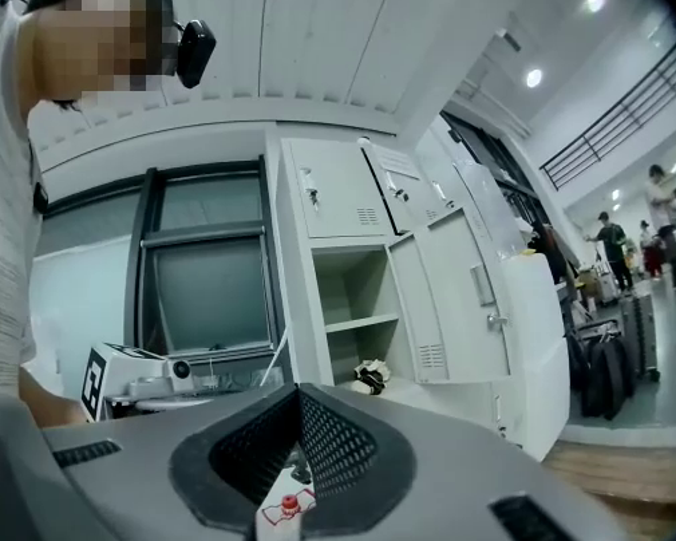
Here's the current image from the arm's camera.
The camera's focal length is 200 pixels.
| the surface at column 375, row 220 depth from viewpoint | 645mm |
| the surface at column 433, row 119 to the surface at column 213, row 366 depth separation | 591mm |
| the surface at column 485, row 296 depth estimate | 424mm |
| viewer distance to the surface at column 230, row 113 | 1109mm |
